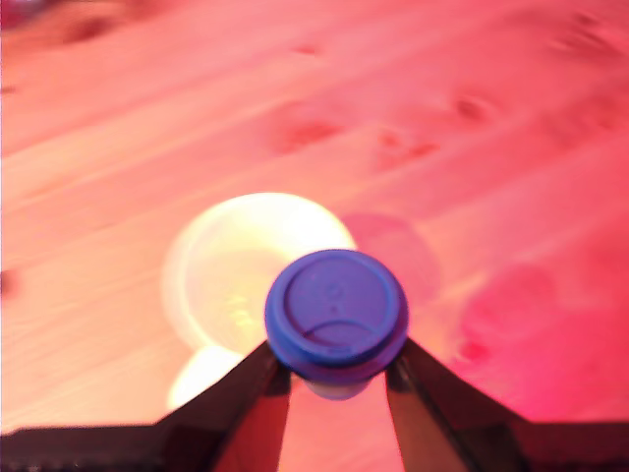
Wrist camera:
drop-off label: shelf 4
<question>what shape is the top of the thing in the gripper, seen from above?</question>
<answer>Round</answer>
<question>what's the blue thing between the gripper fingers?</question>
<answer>Looks like a cup lid, on a small cup</answer>
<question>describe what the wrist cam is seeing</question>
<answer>Two dark gripper fingers reach in from the bottom edge, around a small cup with a blue lid. Below is a wooden surface with visible knots and plank lines. The lighting is strongly pink and red on the right, with a bright glare patch near the middle.</answer>
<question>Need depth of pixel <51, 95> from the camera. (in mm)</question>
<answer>360 mm</answer>
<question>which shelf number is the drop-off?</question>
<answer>Shelf 4</answer>
